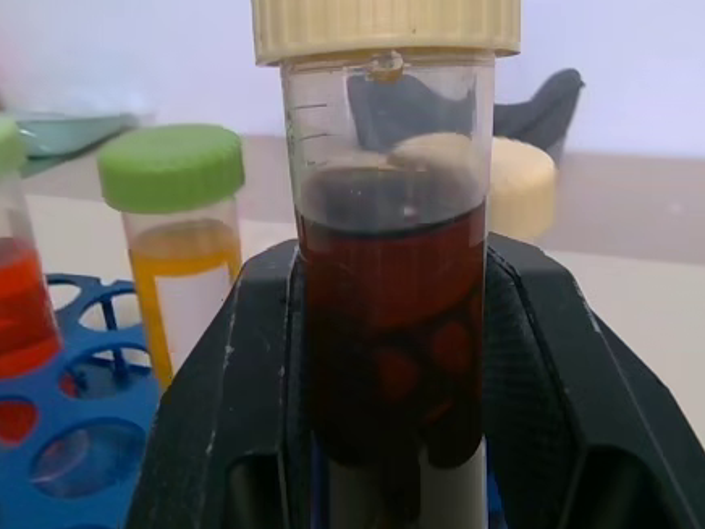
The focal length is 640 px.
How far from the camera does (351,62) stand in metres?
0.07

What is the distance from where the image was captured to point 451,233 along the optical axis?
0.07 m

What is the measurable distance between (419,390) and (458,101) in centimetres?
3.4

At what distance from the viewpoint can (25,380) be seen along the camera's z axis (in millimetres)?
186

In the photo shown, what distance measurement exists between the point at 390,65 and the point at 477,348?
0.119 feet

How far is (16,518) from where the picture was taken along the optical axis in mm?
140

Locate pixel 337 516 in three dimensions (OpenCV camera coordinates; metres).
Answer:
(-0.002, 0.033, 0.085)

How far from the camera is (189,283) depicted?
0.16 m

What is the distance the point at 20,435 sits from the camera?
0.574 ft

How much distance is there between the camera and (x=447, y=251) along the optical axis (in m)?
0.07

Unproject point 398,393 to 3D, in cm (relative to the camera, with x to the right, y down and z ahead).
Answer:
(0.5, 1.5, 7.7)

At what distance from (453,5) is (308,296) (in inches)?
1.50

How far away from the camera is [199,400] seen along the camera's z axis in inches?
2.44

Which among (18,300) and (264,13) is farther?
(18,300)

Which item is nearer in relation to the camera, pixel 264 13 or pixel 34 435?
pixel 264 13

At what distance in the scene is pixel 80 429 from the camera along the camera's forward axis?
171 mm

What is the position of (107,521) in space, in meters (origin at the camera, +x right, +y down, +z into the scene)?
(-0.054, 0.056, 0.140)

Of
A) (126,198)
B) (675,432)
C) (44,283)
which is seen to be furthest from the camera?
(44,283)

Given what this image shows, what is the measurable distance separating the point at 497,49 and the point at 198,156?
9.0 cm

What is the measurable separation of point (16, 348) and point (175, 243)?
0.248 ft

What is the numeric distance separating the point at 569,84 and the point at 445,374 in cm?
44.3

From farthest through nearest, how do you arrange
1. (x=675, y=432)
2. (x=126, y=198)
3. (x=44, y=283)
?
1. (x=44, y=283)
2. (x=126, y=198)
3. (x=675, y=432)

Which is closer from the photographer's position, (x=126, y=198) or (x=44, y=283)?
(x=126, y=198)
